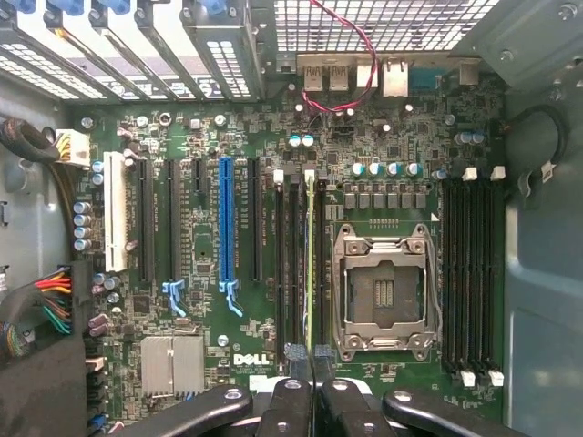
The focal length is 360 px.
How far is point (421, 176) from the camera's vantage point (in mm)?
271

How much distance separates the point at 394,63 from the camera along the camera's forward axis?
0.239 metres

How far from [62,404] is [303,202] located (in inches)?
8.16

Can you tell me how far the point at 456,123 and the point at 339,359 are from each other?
20.1 cm

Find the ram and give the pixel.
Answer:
(311, 265)

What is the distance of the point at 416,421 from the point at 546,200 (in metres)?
0.215

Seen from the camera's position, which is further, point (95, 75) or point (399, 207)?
point (399, 207)

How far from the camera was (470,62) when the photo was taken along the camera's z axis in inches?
9.62

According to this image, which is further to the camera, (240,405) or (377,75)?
(377,75)

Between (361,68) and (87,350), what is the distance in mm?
283

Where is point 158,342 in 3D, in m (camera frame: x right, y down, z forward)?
(-0.099, 0.090, 0.266)

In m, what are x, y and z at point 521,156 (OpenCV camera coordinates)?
(0.164, -0.048, 0.253)

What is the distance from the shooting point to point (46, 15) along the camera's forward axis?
15.9 cm

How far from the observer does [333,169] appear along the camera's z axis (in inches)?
10.67

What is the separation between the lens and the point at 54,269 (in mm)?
257

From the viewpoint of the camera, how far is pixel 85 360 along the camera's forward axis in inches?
10.56

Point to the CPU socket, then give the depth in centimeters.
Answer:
(382, 287), 27.1 centimeters

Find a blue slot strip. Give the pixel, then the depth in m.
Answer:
(226, 223), 0.267 m

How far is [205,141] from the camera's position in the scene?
0.891 feet

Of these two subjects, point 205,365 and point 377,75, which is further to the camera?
point 205,365
